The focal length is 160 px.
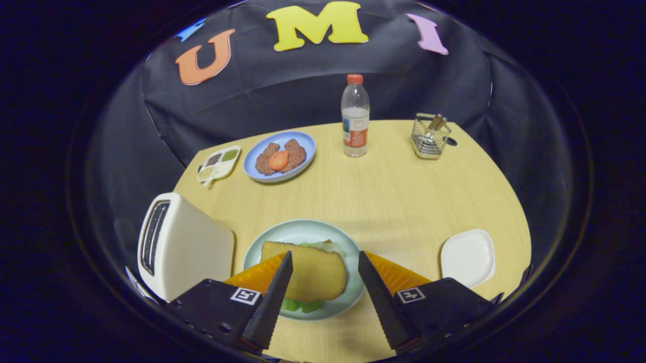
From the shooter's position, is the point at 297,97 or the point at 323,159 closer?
the point at 323,159

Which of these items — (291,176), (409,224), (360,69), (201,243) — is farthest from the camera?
(360,69)

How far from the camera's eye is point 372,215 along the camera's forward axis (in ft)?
0.970

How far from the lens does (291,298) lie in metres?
0.170

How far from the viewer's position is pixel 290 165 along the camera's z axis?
15.58 inches

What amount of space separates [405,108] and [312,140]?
508 mm

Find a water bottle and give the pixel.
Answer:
(355, 117)

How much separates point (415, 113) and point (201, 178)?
3.060 feet

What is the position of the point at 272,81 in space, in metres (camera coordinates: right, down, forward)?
(-0.216, -0.463, 0.475)

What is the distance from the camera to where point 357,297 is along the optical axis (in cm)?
17.5

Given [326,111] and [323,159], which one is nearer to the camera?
[323,159]

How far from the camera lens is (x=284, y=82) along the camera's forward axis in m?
0.488

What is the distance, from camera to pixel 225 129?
595 millimetres

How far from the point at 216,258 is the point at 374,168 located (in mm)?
402

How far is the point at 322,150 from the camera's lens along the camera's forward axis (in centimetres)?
45.4

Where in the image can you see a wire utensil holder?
[429, 135]

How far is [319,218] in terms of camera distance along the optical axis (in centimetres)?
30.6

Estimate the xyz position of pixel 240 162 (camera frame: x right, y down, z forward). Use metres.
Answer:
(-0.280, -0.086, 0.464)

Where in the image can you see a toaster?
(181, 247)

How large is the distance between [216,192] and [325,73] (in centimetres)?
60.7
